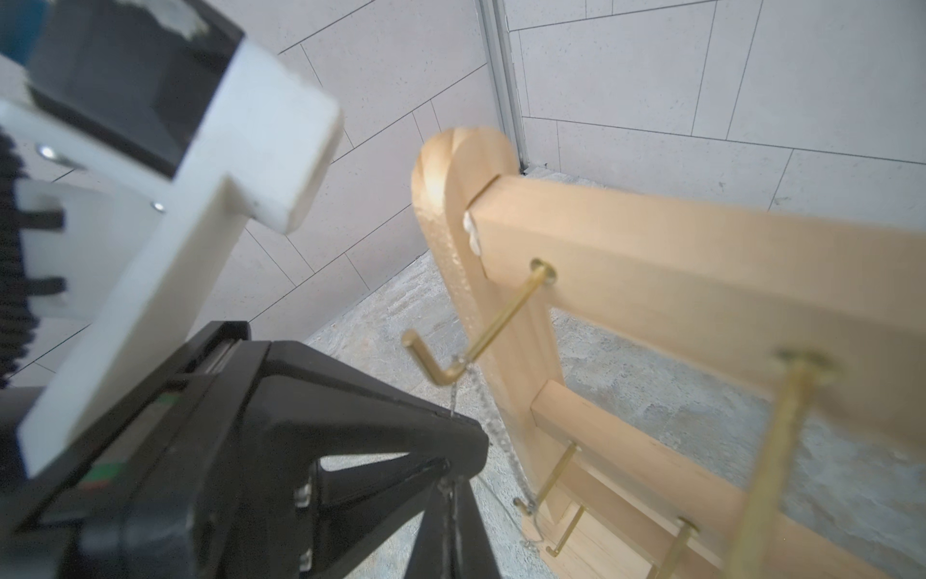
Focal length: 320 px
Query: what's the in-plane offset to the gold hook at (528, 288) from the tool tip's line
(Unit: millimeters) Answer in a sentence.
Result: 16 mm to the right and 61 mm up should do it.
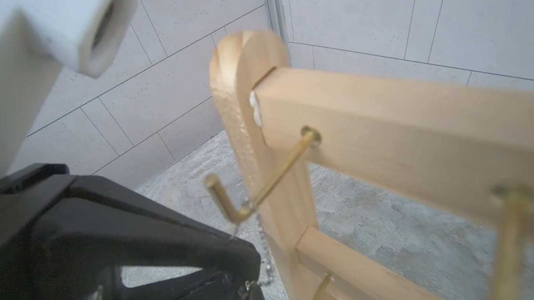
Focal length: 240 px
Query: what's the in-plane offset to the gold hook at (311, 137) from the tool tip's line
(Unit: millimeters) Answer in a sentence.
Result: 18 mm to the right and 64 mm up should do it.
